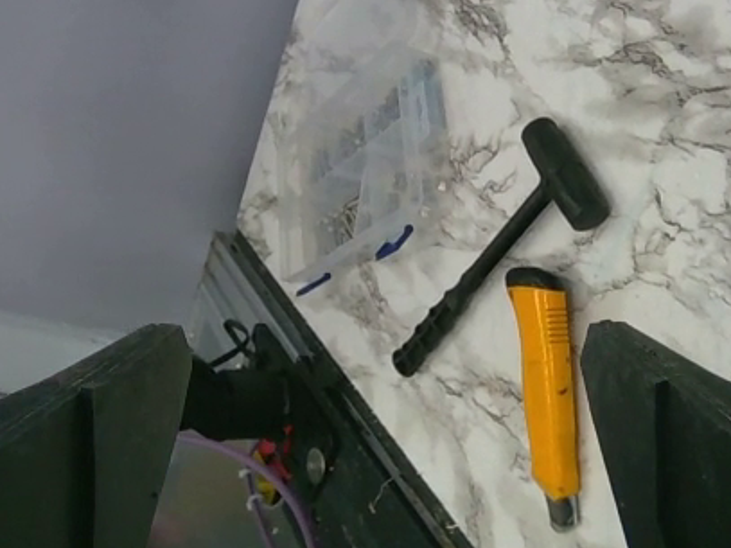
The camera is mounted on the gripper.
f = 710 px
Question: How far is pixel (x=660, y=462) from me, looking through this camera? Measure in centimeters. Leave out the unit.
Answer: 10.3

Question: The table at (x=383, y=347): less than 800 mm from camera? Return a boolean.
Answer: True

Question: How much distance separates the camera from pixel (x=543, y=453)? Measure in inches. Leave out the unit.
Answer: 14.8

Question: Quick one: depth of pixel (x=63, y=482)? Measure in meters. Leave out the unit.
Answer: 0.100

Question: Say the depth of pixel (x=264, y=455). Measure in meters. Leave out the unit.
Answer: 0.680

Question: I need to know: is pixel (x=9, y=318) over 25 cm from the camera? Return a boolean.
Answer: True

